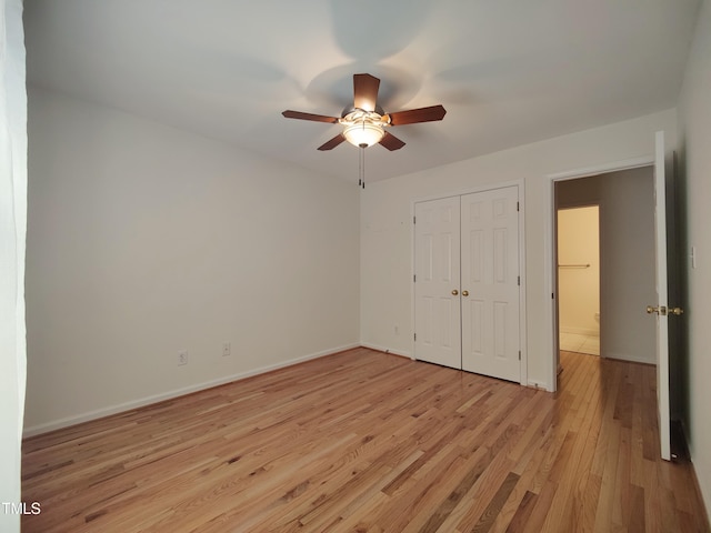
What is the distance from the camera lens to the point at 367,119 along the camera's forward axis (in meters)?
2.08

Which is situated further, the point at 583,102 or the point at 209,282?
the point at 209,282

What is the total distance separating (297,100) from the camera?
2.30 m

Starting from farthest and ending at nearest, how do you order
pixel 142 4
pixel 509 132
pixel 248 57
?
1. pixel 509 132
2. pixel 248 57
3. pixel 142 4

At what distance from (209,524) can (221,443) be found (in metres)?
0.71

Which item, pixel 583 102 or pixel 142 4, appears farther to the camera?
pixel 583 102

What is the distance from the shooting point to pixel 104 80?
2.12m

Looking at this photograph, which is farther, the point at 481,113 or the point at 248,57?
the point at 481,113

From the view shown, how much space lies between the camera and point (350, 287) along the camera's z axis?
455cm

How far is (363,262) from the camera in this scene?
4.68 metres

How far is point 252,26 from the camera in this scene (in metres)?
1.62

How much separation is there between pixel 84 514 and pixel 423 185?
13.1 ft

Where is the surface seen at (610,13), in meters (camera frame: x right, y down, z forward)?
(1.26, -1.24, 1.54)

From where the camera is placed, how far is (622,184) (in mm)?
3932

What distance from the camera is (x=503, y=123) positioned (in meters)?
2.67

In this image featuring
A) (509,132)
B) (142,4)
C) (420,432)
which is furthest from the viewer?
(509,132)

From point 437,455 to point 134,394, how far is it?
96.9 inches

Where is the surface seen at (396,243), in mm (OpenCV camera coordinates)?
(558, -313, 4305)

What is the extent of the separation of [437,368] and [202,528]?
281 cm

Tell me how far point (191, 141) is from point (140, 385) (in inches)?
87.8

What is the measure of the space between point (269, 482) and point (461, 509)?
3.36ft

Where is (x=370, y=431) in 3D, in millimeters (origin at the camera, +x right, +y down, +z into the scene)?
(109, 1194, 2264)

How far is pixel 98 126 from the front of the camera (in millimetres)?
2449
